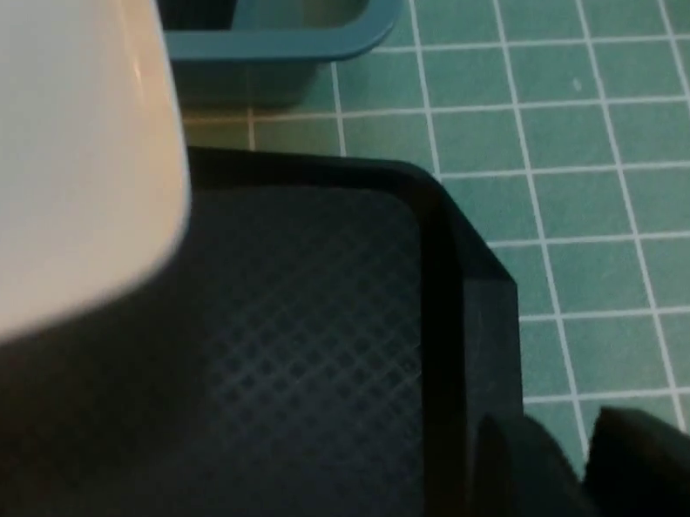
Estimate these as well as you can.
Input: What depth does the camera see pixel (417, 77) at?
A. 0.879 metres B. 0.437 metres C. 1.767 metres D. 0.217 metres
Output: B
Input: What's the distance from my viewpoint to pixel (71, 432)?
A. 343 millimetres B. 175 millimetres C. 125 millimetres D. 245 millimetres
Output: A
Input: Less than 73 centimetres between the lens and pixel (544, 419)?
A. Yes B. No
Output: A
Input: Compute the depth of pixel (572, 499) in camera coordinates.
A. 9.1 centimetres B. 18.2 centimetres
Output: A
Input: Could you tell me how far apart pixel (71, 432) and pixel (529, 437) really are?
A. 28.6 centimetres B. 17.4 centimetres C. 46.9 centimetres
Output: A
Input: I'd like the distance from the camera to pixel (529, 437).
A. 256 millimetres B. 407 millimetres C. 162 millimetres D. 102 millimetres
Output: D
